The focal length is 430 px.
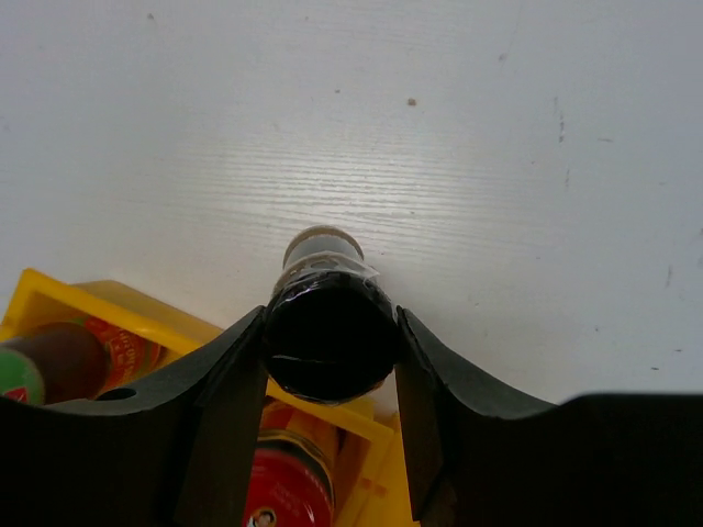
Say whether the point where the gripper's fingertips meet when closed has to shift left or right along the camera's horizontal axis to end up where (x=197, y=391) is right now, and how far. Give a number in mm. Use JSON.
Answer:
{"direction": "left", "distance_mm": 22}

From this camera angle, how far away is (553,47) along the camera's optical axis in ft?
1.027

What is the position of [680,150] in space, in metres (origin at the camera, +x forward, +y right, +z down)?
(0.312, 0.241, -0.087)

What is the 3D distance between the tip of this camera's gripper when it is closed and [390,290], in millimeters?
177

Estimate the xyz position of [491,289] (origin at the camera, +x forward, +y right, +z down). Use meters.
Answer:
(0.321, 0.104, 0.014)

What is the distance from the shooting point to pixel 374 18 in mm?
317

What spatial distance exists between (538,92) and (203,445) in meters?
0.331

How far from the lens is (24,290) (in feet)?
0.826

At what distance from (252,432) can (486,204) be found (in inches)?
10.06

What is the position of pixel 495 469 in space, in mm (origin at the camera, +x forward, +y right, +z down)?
(54, 18, 25)

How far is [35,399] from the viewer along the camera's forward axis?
198 mm

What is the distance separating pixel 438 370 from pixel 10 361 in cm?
20.4

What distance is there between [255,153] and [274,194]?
0.113 feet

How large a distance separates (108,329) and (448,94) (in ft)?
0.921

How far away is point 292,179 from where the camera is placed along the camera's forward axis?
1.059 ft

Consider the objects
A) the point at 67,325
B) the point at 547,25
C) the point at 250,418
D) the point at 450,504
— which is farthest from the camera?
the point at 547,25

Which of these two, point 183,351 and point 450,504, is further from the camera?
point 183,351

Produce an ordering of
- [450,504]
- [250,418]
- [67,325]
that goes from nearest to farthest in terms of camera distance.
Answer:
[450,504] < [250,418] < [67,325]

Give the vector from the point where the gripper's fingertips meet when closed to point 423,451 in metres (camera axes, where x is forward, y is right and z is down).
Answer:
(-0.061, 0.021, 0.021)

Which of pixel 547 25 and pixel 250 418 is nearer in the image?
pixel 250 418

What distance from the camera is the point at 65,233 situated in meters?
0.331

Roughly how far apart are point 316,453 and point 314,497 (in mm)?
26

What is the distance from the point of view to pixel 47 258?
33.2 cm

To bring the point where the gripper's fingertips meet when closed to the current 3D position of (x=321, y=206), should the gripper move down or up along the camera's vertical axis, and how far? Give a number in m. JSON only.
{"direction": "up", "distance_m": 0.064}

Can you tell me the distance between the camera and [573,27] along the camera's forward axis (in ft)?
1.024

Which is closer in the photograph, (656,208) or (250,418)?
(250,418)

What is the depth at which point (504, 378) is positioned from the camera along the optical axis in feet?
1.058
